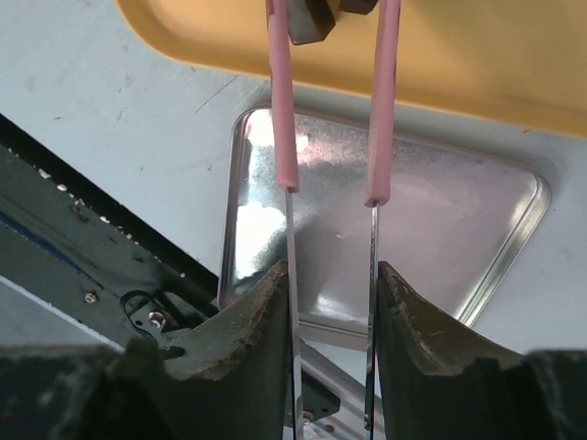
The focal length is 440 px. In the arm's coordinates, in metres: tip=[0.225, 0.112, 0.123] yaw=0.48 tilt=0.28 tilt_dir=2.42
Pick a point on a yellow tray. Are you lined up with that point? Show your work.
Yellow tray: at (566, 52)
Going straight down, the gripper lands at: (355, 125)
Error right in the image: about 0.102 m
Error up in the image: about 0.040 m
Image right, in the arm's axes = (cos(yaw), sin(yaw)) = (cos(0.48), sin(0.48)) = (0.887, 0.462)
Image up, in the arm's axes = (-sin(yaw), cos(yaw)) = (-0.462, 0.887)
Move = error right * image right + error up * image up = 0.102 * (0.887, 0.462) + 0.040 * (-0.462, 0.887) = (0.072, 0.083) m
New position = tip + move = (0.225, 0.112) + (0.072, 0.083) = (0.297, 0.195) m
Distance to move = sqrt(0.072^2 + 0.083^2) = 0.110 m
Lined up (within 0.02 m)? 0.110 >= 0.02, so no
